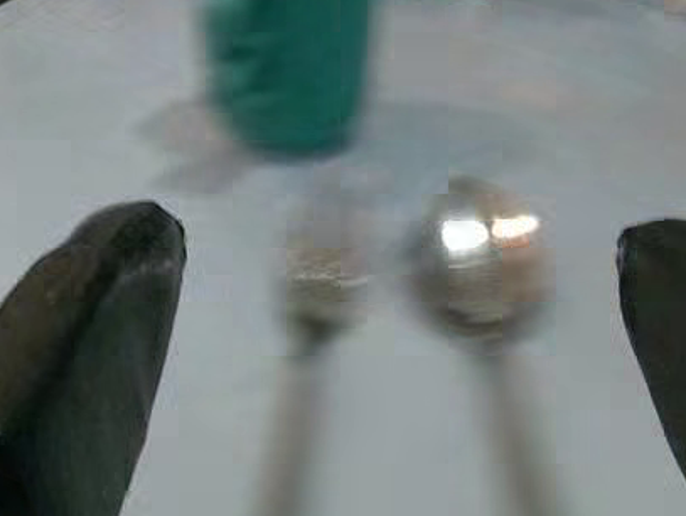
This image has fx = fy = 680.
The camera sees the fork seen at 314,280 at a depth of 22.4 cm.
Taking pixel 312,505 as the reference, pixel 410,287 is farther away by 6.4 cm.
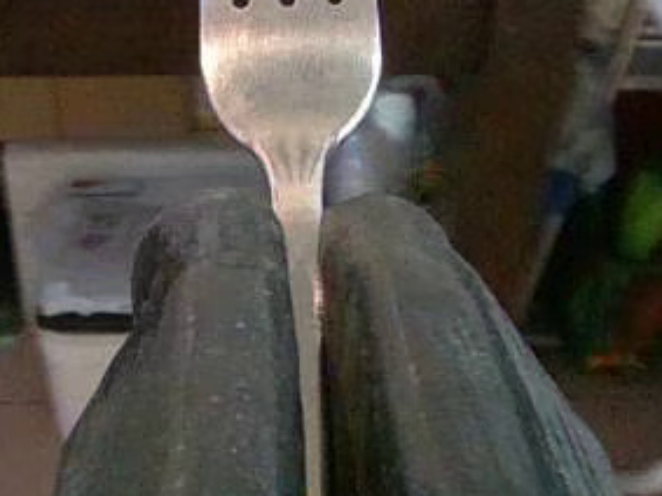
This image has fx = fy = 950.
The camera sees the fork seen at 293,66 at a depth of 11.9 cm.
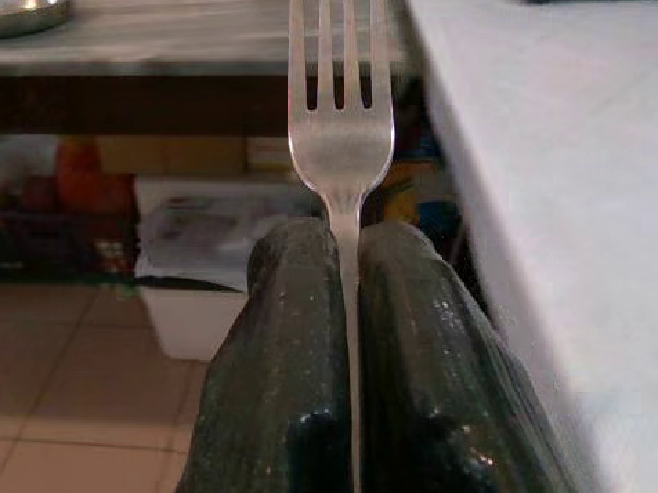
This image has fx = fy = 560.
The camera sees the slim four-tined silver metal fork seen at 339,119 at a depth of 12.1 cm.
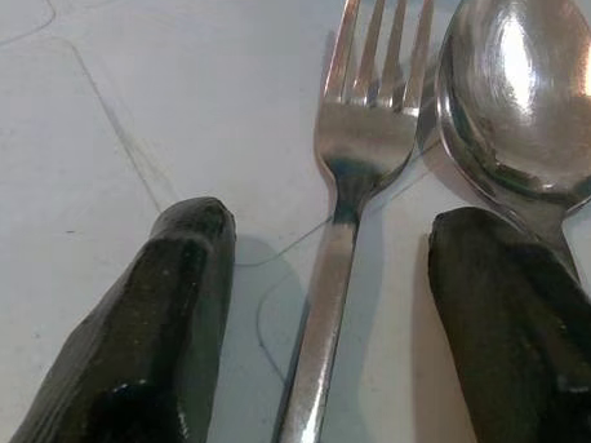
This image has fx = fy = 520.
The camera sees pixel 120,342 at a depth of 6.3 cm.
